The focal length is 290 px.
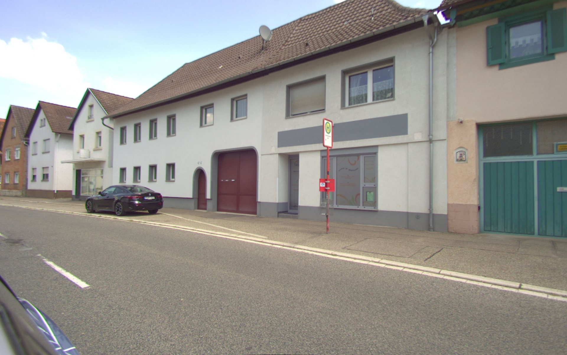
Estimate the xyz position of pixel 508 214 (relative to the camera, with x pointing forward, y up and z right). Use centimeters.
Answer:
(770, -95, 598)

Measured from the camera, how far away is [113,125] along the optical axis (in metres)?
22.1

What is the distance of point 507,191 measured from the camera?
774cm

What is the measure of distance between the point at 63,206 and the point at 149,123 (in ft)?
28.6

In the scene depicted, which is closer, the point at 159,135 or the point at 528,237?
the point at 528,237

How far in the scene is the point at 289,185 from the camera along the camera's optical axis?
12.6 m

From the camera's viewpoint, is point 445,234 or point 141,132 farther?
point 141,132

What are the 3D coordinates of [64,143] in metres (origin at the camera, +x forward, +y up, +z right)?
(28.67, 3.13, -20.87)

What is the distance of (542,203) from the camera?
24.0ft

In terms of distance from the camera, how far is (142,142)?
1898 cm

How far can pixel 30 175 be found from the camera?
105 feet

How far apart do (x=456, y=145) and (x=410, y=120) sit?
144 centimetres

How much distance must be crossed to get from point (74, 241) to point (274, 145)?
7.45 metres

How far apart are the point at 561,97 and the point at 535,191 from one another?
2237 mm

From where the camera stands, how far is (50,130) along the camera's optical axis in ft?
94.9

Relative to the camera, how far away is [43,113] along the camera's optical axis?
30206 millimetres

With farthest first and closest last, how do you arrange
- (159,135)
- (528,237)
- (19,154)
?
(19,154), (159,135), (528,237)

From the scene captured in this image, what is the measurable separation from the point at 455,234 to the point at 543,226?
1934 millimetres

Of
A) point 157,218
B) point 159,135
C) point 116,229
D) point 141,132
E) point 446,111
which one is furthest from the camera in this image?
point 141,132

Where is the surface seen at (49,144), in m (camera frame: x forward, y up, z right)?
(28.69, 3.02, -22.33)

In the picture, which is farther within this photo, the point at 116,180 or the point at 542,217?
the point at 116,180

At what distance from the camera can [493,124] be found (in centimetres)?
803

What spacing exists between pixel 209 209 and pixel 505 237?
1193 centimetres
